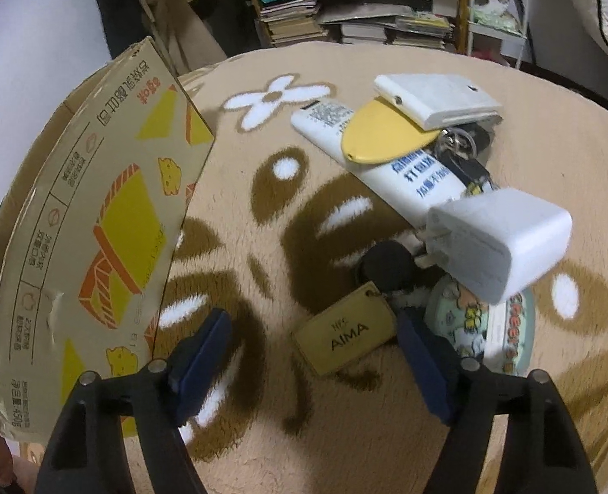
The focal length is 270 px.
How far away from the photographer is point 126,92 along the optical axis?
0.110 meters

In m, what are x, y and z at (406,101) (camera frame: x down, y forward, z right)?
(-0.086, 0.133, 0.060)

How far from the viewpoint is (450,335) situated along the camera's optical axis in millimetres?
95

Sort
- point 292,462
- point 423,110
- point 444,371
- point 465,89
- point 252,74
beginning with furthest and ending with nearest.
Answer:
point 252,74 > point 465,89 > point 423,110 > point 292,462 > point 444,371

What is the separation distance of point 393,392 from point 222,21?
3.661 ft

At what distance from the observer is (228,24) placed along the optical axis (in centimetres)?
70.8

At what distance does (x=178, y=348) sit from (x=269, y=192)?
0.113 metres

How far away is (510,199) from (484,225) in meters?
0.038

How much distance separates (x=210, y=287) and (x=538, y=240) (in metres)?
0.167

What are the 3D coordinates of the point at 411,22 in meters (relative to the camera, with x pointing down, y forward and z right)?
(-0.717, 0.575, 0.336)

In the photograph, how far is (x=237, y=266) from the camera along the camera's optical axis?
0.503ft

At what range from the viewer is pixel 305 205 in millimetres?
159

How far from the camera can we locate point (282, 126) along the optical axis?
0.194m

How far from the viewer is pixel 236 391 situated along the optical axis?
12.6 centimetres

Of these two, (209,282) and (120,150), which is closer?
(120,150)

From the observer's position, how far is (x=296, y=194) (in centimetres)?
16.3

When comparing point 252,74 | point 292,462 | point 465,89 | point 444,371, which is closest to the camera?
point 444,371

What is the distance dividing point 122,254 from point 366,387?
0.481ft

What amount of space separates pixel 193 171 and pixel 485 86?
0.890 feet

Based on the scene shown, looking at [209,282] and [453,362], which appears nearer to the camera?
[453,362]

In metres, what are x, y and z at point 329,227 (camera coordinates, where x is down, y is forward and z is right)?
(-0.011, 0.150, 0.014)

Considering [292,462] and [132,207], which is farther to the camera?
[132,207]

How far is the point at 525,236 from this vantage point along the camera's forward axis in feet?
0.234
